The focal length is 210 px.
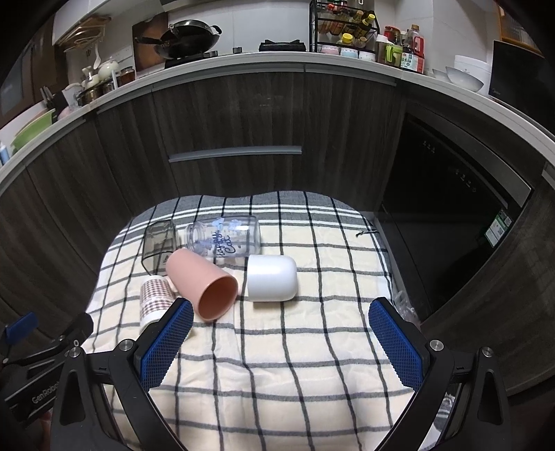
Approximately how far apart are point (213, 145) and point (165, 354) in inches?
34.65

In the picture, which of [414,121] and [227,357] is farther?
[414,121]

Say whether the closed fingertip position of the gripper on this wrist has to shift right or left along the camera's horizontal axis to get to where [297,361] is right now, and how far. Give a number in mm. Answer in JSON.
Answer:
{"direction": "right", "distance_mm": 21}

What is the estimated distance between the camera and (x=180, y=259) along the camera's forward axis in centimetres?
29.2

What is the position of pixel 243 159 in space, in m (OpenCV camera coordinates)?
(-0.155, -0.334, 0.853)

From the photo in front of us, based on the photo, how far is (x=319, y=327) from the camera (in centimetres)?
28.1

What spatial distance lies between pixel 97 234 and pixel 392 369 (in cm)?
119.7

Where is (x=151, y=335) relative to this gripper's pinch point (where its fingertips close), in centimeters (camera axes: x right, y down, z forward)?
(-5.6, 0.5, -5.7)

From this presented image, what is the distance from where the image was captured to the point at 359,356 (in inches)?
9.67

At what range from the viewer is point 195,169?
0.877m

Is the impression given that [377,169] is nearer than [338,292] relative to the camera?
No

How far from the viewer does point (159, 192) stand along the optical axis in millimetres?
955

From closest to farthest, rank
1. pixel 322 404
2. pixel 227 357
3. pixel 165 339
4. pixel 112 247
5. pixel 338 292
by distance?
pixel 165 339 < pixel 322 404 < pixel 227 357 < pixel 338 292 < pixel 112 247

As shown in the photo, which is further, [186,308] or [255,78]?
[255,78]

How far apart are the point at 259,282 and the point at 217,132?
72.5 cm

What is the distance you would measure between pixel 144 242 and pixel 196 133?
2.043 feet

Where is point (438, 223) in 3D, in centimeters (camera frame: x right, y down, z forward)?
(50.5, -4.7, 54.1)

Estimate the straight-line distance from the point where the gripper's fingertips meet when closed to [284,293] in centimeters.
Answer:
15.6

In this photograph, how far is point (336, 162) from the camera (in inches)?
34.07

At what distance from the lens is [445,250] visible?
1.676 ft

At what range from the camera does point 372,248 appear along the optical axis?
14.90 inches

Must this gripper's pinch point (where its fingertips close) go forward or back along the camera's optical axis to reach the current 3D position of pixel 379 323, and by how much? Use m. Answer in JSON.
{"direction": "back", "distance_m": 0.035}

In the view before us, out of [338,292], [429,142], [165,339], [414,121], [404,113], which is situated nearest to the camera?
[165,339]

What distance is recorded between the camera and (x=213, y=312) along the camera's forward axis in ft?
0.944

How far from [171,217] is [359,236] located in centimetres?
41.3

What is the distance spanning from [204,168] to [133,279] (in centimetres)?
67.5

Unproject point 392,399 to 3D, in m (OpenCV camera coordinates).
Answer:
(0.150, 0.216, 0.194)
